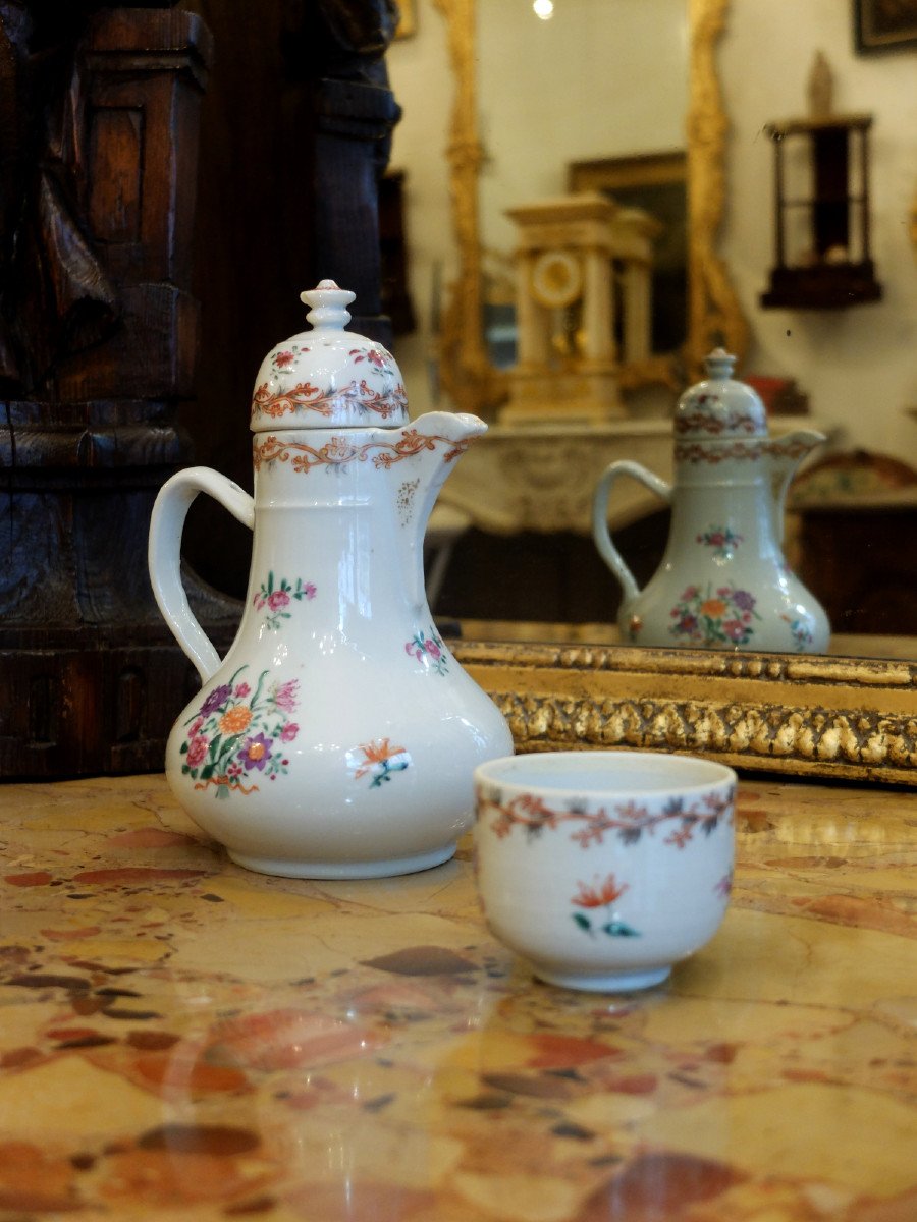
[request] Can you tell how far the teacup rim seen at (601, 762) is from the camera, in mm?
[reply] 717mm from the camera.
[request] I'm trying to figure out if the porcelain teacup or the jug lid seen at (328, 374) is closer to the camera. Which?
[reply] The nearer one is the porcelain teacup.
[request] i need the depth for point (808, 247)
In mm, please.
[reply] 982mm, roughly.
